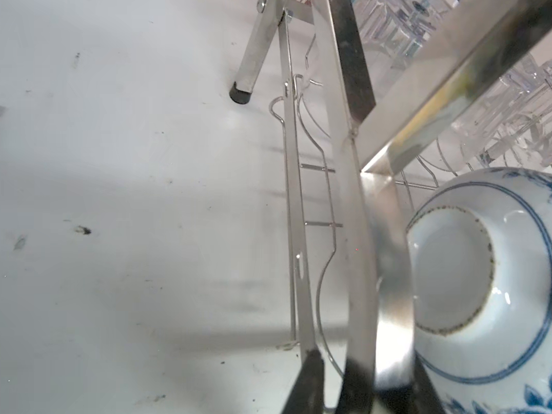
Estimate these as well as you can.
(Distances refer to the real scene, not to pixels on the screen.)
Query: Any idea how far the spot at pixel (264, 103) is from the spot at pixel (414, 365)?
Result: Roughly 251 millimetres
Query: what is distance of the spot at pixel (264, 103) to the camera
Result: Roughly 296 millimetres
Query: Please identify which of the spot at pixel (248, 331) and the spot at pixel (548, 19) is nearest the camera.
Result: The spot at pixel (548, 19)
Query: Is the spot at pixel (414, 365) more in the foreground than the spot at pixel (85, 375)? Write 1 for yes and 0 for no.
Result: 1
